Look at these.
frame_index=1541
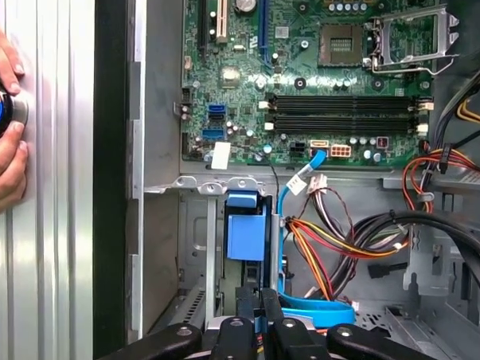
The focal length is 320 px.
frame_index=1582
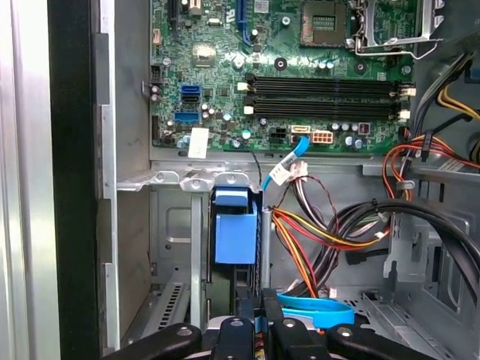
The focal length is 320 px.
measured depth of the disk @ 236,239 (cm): 16.4
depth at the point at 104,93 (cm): 14.5
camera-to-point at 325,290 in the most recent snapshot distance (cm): 32.8
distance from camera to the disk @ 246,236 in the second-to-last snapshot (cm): 18.2
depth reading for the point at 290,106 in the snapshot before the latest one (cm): 30.8
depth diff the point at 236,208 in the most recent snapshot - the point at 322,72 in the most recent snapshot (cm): -12.9
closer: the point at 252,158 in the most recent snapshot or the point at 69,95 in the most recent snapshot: point at 69,95 in the most recent snapshot
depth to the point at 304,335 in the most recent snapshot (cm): 10.0
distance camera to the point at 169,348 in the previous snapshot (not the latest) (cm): 9.6
